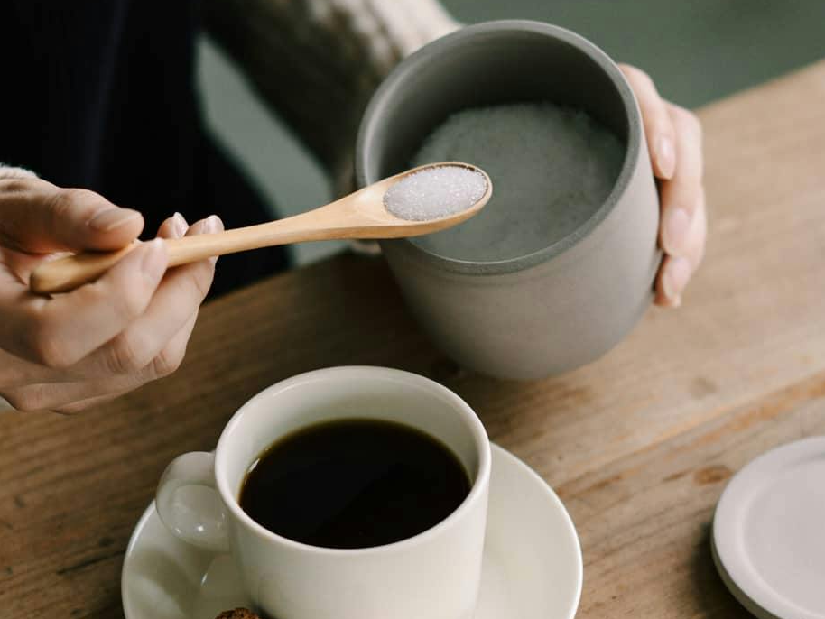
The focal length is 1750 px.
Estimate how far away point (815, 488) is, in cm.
61.9
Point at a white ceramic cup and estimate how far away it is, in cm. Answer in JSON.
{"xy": [326, 579], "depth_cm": 53.2}
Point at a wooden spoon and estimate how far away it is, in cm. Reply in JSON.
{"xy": [271, 232], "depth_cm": 55.5}
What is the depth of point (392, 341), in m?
0.71
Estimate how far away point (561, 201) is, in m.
0.62
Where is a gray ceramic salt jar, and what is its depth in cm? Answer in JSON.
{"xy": [549, 278], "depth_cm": 58.8}
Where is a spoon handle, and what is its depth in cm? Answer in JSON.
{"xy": [177, 254], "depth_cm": 54.1}
